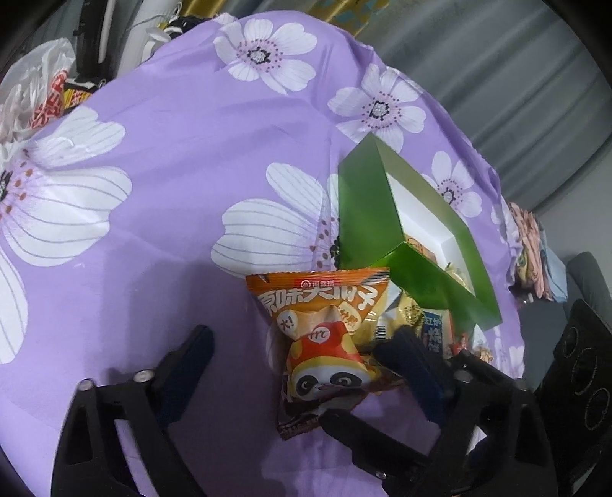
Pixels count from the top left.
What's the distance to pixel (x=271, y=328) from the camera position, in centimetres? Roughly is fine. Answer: About 14 cm
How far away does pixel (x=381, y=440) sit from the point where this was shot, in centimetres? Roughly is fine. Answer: About 7 cm
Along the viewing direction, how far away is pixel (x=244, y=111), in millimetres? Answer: About 242 mm
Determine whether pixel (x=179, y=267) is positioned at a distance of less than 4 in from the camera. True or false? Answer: False
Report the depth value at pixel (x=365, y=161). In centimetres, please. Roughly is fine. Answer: About 24 cm
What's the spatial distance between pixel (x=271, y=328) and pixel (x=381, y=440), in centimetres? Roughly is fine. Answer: About 9 cm
